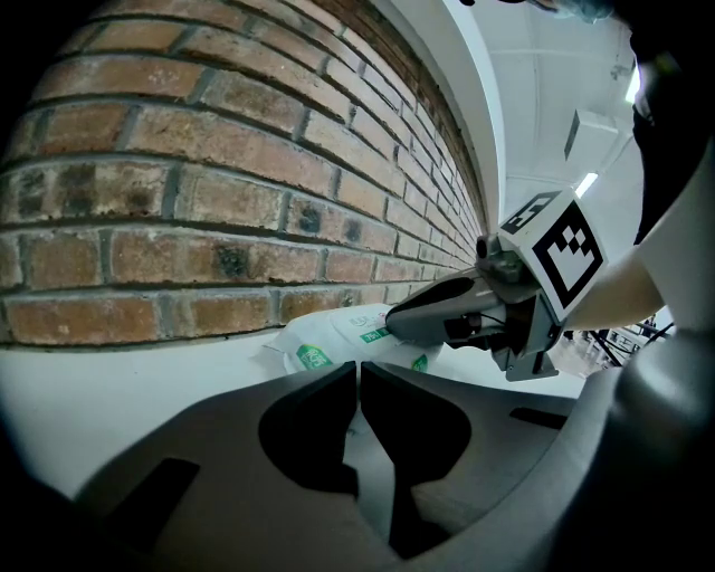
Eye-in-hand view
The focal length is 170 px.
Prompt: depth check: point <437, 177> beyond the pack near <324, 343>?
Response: yes

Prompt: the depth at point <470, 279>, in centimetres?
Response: around 15 centimetres

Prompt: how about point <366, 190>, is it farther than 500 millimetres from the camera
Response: no

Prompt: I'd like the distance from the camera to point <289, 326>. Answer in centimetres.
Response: around 15 centimetres

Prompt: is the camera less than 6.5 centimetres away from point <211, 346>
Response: no

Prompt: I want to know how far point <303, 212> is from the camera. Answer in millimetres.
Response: around 194 millimetres

